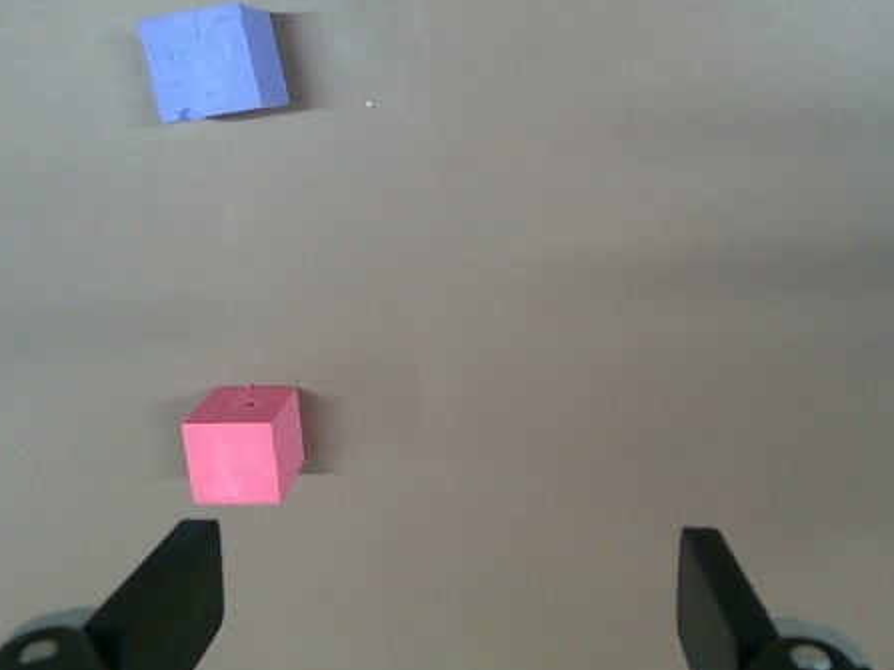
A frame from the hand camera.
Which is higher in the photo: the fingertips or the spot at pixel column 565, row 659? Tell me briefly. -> The fingertips are higher in the photo.
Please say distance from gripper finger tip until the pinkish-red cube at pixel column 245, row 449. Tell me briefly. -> 38.1 cm away.
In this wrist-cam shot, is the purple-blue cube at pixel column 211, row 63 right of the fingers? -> nope
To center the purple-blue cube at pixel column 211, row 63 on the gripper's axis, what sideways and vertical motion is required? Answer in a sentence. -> It's 15.7 cm left and 16.0 cm up in the gripper's frame.
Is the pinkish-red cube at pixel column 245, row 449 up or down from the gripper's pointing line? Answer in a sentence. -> For pointing at the pinkish-red cube at pixel column 245, row 449, the required vertical shift in the gripper's frame is down.
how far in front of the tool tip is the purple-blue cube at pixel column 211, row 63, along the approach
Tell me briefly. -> About 29.6 cm along the axis.
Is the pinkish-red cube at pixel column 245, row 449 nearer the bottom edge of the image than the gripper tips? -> Nope.
